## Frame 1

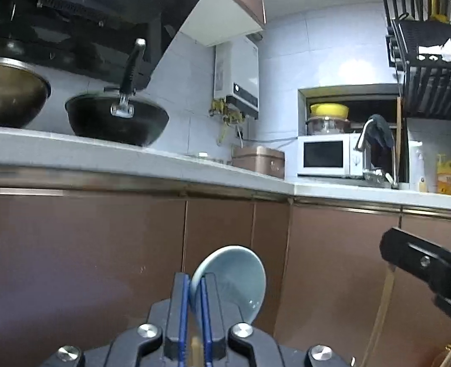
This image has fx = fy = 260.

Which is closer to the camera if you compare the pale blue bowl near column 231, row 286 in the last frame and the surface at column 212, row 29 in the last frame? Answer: the pale blue bowl near column 231, row 286 in the last frame
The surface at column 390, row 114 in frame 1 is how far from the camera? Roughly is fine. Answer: 140 centimetres
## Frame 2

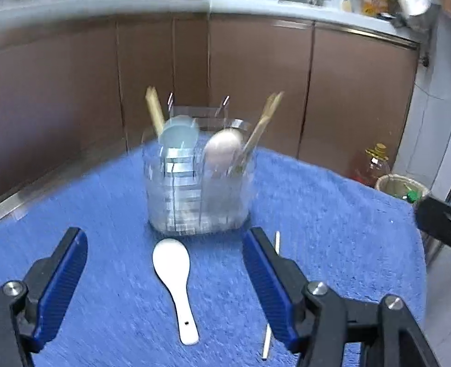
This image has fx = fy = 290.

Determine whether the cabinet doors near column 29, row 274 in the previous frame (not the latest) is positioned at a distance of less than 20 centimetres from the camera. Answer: no
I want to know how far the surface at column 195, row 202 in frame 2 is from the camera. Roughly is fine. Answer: 36 centimetres
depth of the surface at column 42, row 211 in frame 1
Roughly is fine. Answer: 29 centimetres
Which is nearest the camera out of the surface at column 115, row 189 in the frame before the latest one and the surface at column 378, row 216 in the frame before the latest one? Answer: the surface at column 115, row 189 in the frame before the latest one
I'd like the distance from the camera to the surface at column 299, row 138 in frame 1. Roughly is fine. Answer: 158 centimetres
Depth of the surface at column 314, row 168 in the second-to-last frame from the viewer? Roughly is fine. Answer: 151 centimetres
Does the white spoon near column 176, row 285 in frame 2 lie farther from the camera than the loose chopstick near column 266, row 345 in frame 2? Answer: yes
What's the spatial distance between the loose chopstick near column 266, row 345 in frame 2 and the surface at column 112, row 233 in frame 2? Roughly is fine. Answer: 26 centimetres
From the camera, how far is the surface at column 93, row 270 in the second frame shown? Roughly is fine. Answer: 32 centimetres
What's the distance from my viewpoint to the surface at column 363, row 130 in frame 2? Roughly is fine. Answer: 109 centimetres
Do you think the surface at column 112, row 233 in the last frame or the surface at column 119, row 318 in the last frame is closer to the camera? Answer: the surface at column 119, row 318 in the last frame
